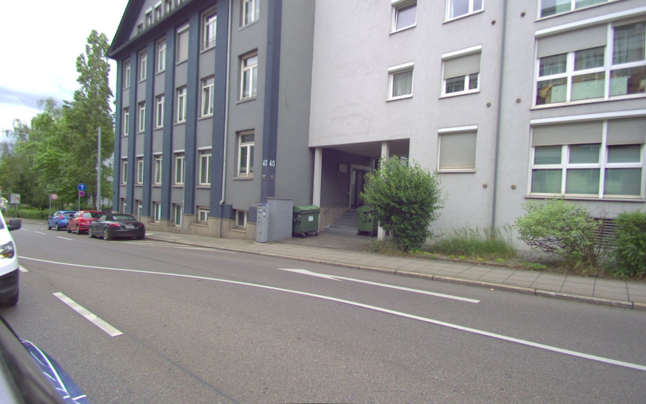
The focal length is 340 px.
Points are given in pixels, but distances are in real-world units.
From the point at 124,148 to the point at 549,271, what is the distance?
28.6 m

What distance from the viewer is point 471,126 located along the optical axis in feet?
38.8

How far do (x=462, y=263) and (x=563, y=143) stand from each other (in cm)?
494

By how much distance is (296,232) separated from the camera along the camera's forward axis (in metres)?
15.4

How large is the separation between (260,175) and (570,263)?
11.7m

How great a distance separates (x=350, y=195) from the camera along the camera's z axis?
19.8m

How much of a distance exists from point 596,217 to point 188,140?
18.8 meters

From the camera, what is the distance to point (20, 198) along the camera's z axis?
58.7 meters

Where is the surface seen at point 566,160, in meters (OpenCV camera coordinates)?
(7.54, -1.18, 10.19)

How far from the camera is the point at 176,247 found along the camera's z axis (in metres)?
14.2

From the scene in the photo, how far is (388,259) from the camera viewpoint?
10.1m

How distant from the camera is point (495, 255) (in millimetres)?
9702

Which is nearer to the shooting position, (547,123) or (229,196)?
(547,123)

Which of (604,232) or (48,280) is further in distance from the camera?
(604,232)

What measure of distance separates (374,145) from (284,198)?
5155 millimetres

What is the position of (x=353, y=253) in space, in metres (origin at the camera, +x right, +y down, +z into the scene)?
(1.18, 1.71, 11.19)

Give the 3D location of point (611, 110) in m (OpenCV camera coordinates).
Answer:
(8.20, -2.44, 9.39)

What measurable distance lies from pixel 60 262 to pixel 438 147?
41.6ft

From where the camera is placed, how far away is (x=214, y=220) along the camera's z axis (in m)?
17.7

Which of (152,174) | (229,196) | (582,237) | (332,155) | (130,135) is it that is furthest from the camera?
(130,135)

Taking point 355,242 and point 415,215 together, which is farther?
point 355,242

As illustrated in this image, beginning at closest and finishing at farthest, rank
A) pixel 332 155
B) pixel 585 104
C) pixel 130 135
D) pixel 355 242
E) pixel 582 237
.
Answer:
pixel 582 237
pixel 585 104
pixel 355 242
pixel 332 155
pixel 130 135

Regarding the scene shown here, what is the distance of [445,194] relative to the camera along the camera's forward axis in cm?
1243
